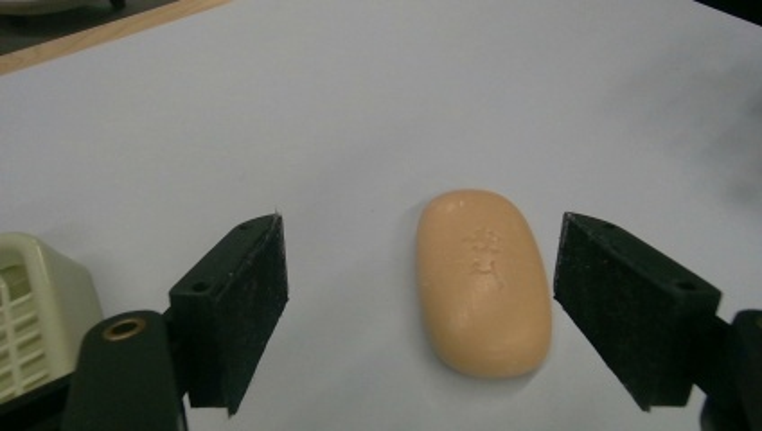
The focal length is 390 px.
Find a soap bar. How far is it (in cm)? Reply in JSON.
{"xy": [482, 282], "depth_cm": 16.4}
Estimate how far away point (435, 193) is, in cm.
22.2
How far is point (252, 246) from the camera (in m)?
0.08
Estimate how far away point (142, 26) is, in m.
0.33
